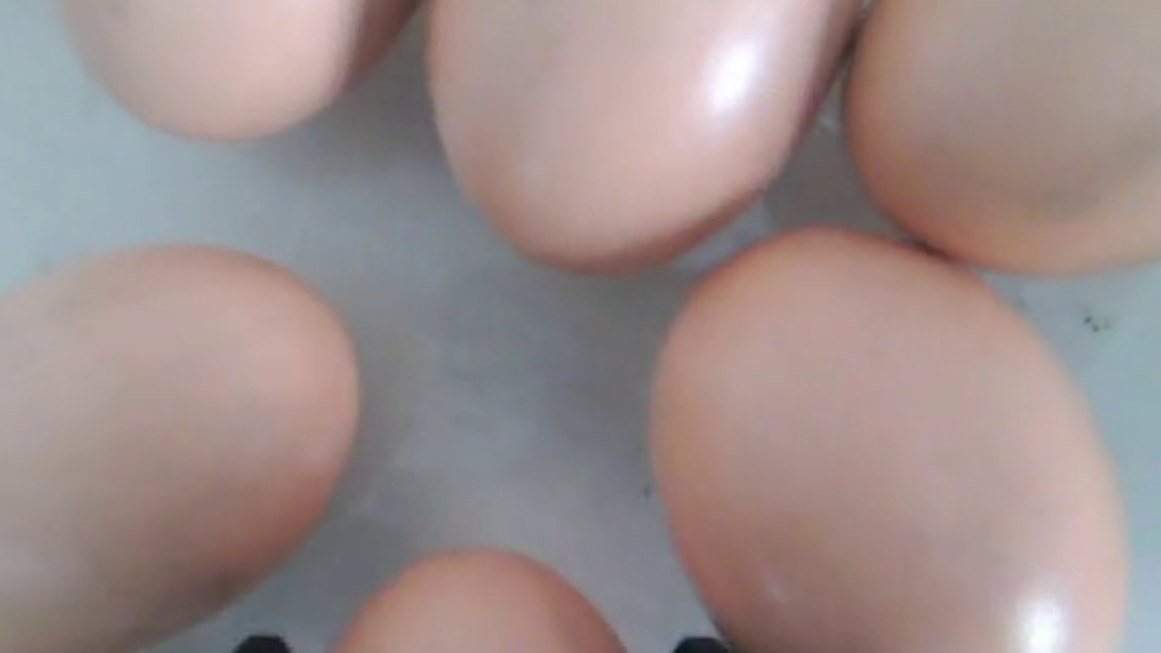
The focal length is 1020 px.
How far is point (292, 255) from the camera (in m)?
0.14
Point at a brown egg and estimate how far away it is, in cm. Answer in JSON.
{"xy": [884, 476], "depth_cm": 9.2}
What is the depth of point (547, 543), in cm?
14.0
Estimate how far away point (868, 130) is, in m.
0.10
